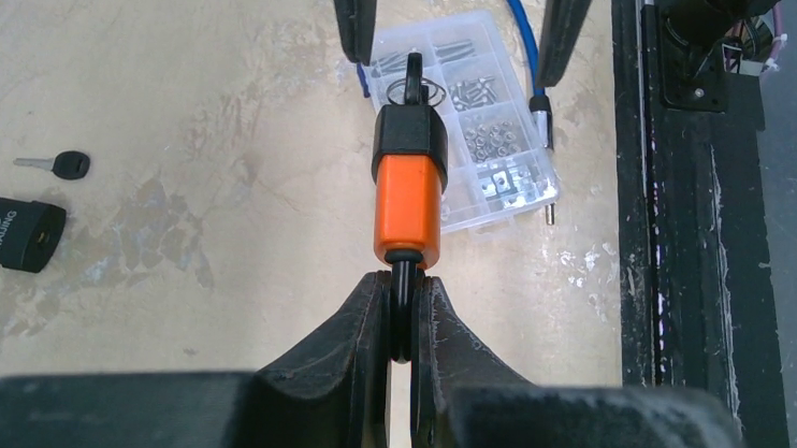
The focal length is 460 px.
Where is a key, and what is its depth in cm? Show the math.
Position in the image: (70, 163)
Edge pixels: (19, 165), (89, 165)
Apparent size = 89 - 19 = 70 px
Real size: about 6.2 cm
Distance = focal length * real size / apparent size = 460 * 6.2 / 70 = 40.7 cm
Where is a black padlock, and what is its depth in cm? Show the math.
Position in the image: (19, 227)
Edge pixels: (7, 268), (18, 201)
Apparent size = sqrt((18 - 7)^2 + (268 - 201)^2) = 68 px
Real size: about 5.5 cm
Distance = focal length * real size / apparent size = 460 * 5.5 / 68 = 37.2 cm
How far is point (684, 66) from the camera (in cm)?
49.4
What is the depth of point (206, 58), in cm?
45.7
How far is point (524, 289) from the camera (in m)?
0.42
